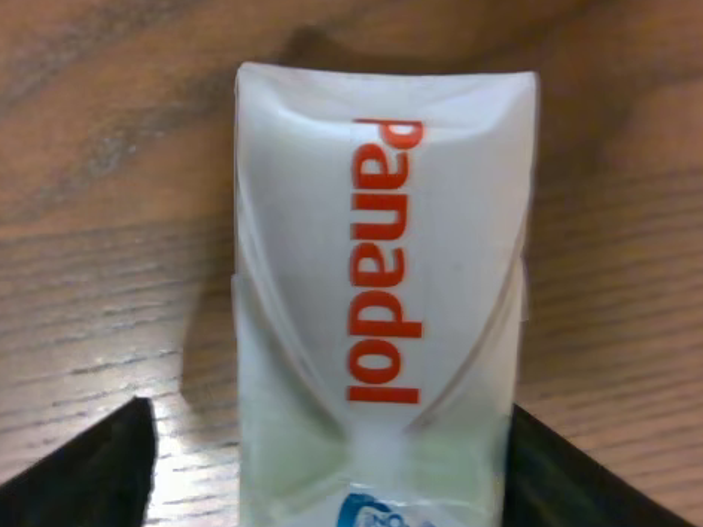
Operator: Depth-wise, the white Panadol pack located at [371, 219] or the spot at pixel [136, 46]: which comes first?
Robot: the white Panadol pack located at [371, 219]
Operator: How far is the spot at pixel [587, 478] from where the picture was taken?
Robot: 6.7 cm
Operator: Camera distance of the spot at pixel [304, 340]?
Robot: 7.5 cm
